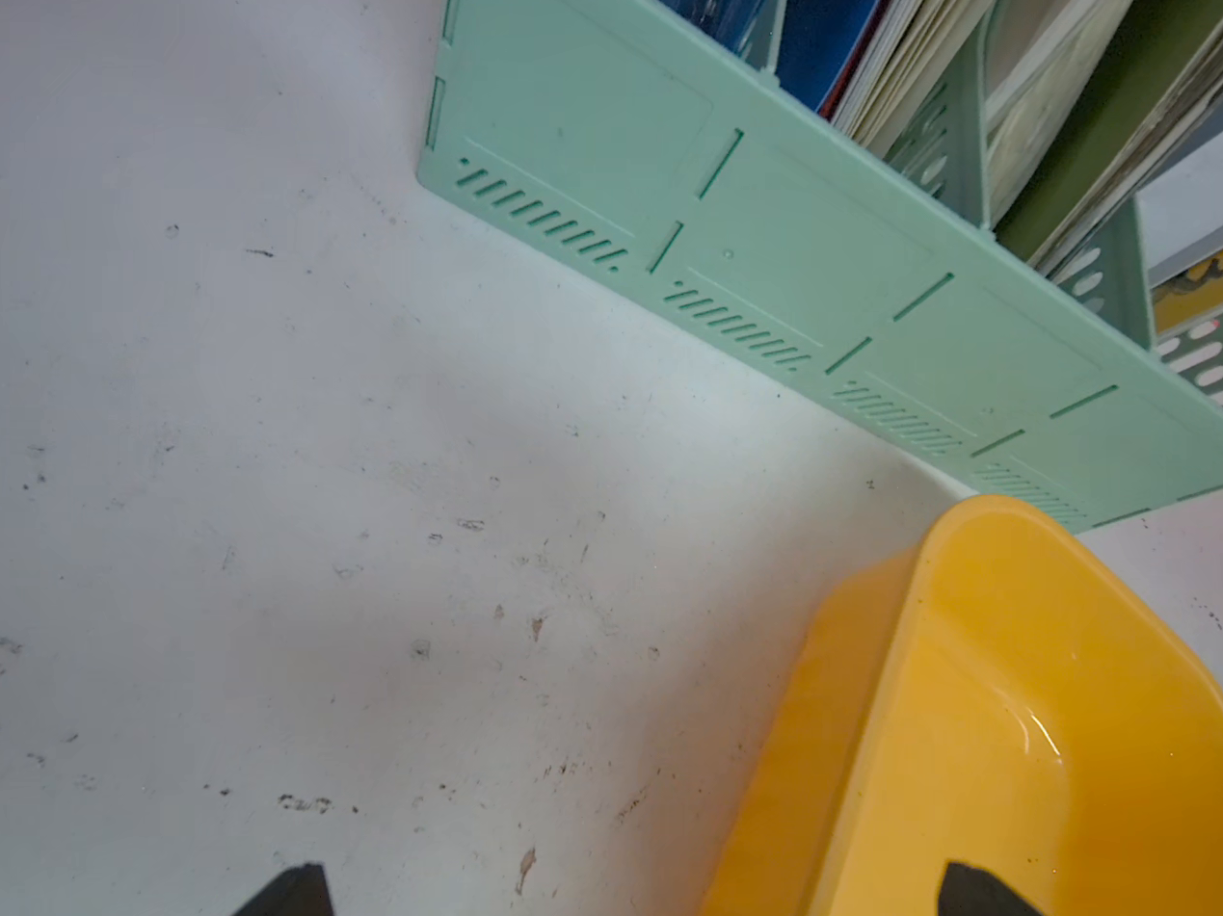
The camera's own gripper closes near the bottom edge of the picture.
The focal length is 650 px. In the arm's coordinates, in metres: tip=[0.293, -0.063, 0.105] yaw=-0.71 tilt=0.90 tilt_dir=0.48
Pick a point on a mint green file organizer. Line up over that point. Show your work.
Mint green file organizer: pixel (636, 151)
Where the gripper would land: (482, 855)
Error right in the picture ≈ 0.017 m
Error up in the picture ≈ 0.182 m
Picture right, in the arm's axes = (cos(yaw), sin(yaw)) = (cos(-0.71), sin(-0.71)) = (0.758, -0.652)
Picture up, in the arm's axes = (-sin(yaw), cos(yaw)) = (0.652, 0.758)
Move = error right × picture right + error up × picture up = 0.017 × (0.758, -0.652) + 0.182 × (0.652, 0.758) = (0.132, 0.127) m
Target = tip + move = (0.293, -0.063) + (0.132, 0.127) = (0.425, 0.064) m
Length of the move = √(0.132² + 0.127²) = 0.183 m
Already lined up (within 0.02 m)? 0.183 ≥ 0.02, so no
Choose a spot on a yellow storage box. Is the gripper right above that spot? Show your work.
Yellow storage box: pixel (1002, 729)
Where the gripper would land: (482, 855)
Error right in the picture ≈ 0.209 m
Error up in the picture ≈ 0.037 m
Picture right, in the arm's axes = (cos(yaw), sin(yaw)) = (cos(-0.71), sin(-0.71)) = (0.758, -0.652)
Picture up, in the arm's axes = (-sin(yaw), cos(yaw)) = (0.652, 0.758)
Move = error right × picture right + error up × picture up = 0.209 × (0.758, -0.652) + 0.037 × (0.652, 0.758) = (0.183, -0.108) m
Target = tip + move = (0.293, -0.063) + (0.183, -0.108) = (0.476, -0.171) m
Length of the move = √(0.183² + (-0.108)²) = 0.212 m
Lined up (within 0.02 m)? 0.212 ≥ 0.02, so no
